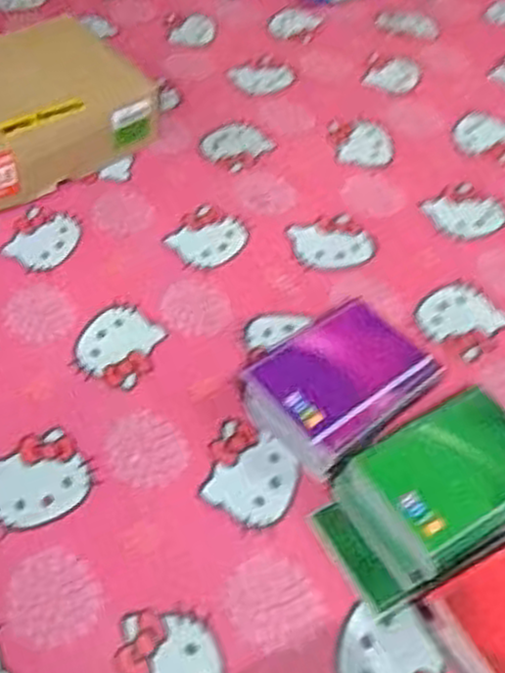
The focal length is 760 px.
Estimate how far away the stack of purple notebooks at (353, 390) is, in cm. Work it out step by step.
Edge pixels: (270, 435), (394, 326)
True size ≈ 13.3 cm
Apparent size = √((394 − 270)² + (435 − 326)²) = 165 px
Distance from the camera = focal length × true size / apparent size = 760 × 13.3 / 165 = 61.3 cm
